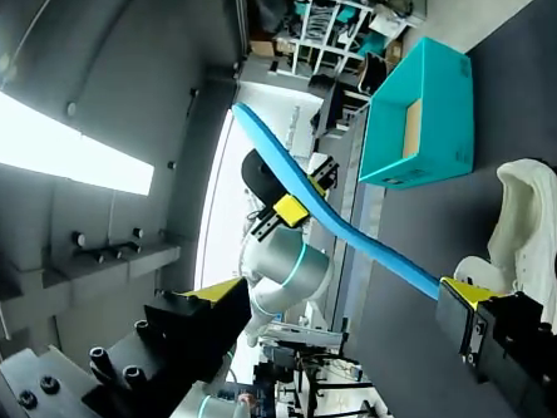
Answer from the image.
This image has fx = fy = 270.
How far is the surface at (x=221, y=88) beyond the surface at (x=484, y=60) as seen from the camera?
15.1 ft
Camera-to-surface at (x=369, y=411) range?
6.3 ft
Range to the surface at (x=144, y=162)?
7.5 ft
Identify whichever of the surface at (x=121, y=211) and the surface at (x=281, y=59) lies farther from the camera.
The surface at (x=281, y=59)
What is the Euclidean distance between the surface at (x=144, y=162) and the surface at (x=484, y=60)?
8.4 ft
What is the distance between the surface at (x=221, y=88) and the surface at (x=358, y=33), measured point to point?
9.7 ft
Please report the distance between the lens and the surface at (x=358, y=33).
10.4 ft
